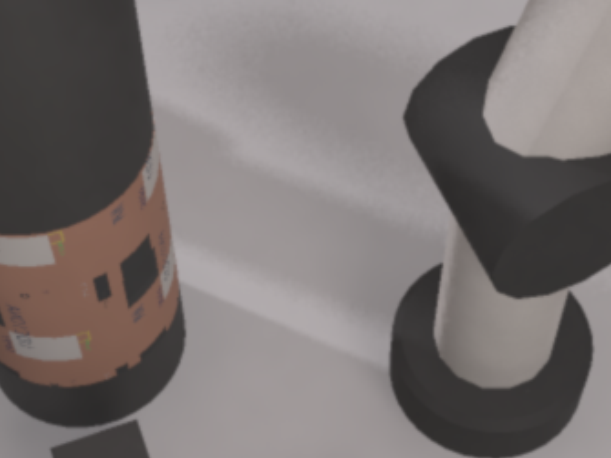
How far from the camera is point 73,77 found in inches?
17.18

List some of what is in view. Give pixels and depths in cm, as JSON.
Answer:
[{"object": "bottle", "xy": [20, 104], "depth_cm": 43.4}]

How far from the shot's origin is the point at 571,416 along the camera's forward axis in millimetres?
615

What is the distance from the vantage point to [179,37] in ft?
2.44

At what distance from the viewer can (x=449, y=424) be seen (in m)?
0.59

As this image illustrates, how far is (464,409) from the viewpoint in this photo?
1.928 ft
